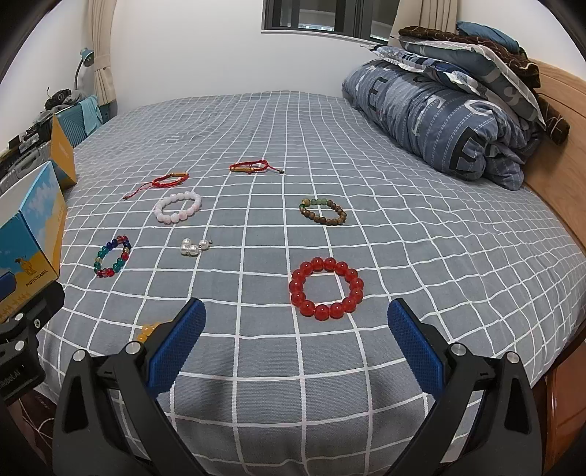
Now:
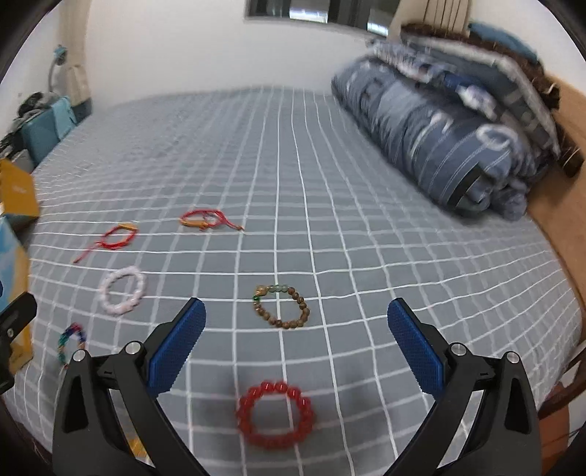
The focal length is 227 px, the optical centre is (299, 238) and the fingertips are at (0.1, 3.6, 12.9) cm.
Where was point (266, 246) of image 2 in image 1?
[305, 181]
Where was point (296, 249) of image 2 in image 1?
[329, 183]
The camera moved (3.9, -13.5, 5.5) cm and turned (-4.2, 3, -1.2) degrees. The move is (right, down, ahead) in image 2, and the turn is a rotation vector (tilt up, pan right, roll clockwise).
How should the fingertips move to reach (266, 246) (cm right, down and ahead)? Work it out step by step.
In image 1: (305, 181)
Lens distortion: small
Without the rotation = (305, 181) rotated by (4.2, -3, 1.2) degrees = (295, 163)
Shift in y = 163 - 246 = -83 px
Pixels from centre = 163 - 238 = -75 px
Depth = (focal length * move down - pixels from centre * move ahead) / shift = (227 * (-13.5) - (-75) * 5.5) / (-83) = (-3064.5 - (-412.5)) / (-83) = -2652 / (-83) = 32.0 cm
Right of the camera = (x - centre x) * depth / focal length = (266 - 299) * 32.0 / 227 = -4.7 cm
Down from the camera = (y - centre y) * depth / focal length = (246 - 238) * 32.0 / 227 = 1.1 cm
Offset = (right, down, depth) - fingertips = (-4.7, 1.1, 32.0) - (0.1, 3.6, 12.9) = (-4.8, -2.5, 19.1) cm
Would closing now pinch that exact spot? no
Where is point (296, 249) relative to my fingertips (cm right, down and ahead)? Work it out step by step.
In image 1: (329, 183)
Lens distortion: small
Without the rotation = (329, 183) rotated by (4.2, -3, 1.2) degrees = (319, 166)
Shift in y = 166 - 249 = -83 px
Pixels from centre = 166 - 238 = -72 px
Depth = (focal length * move down - pixels from centre * move ahead) / shift = (227 * (-13.5) - (-72) * 5.5) / (-83) = (-3064.5 - (-396)) / (-83) = -2668.5 / (-83) = 32.2 cm
Right of the camera = (x - centre x) * depth / focal length = (296 - 299) * 32.2 / 227 = -0.4 cm
Down from the camera = (y - centre y) * depth / focal length = (249 - 238) * 32.2 / 227 = 1.6 cm
Offset = (right, down, depth) - fingertips = (-0.4, 1.6, 32.2) - (0.1, 3.6, 12.9) = (-0.5, -2.0, 19.3) cm
Would closing now pinch that exact spot? no
